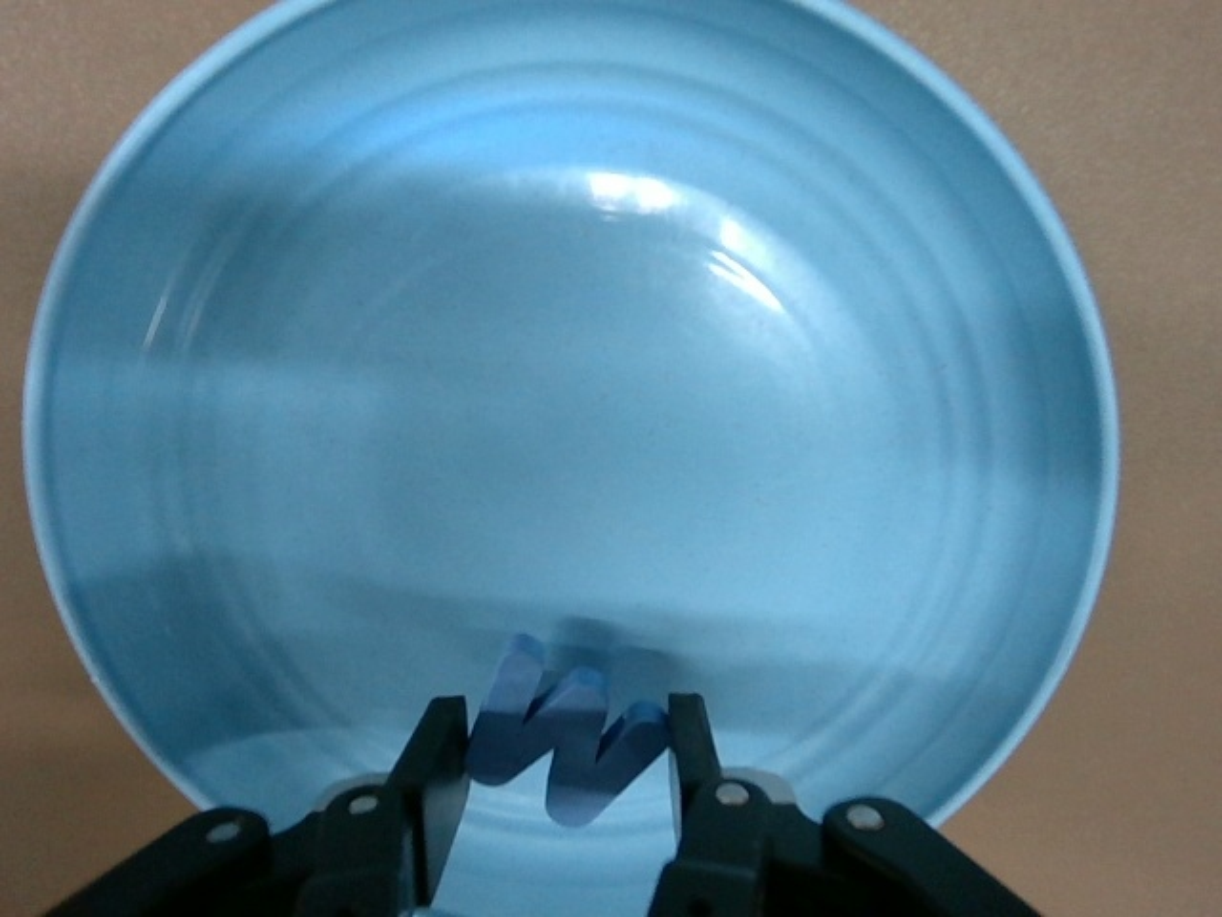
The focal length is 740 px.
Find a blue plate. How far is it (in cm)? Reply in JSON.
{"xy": [573, 342], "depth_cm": 14.4}
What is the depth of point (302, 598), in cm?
16.0
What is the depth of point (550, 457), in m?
0.151
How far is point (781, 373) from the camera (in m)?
0.145
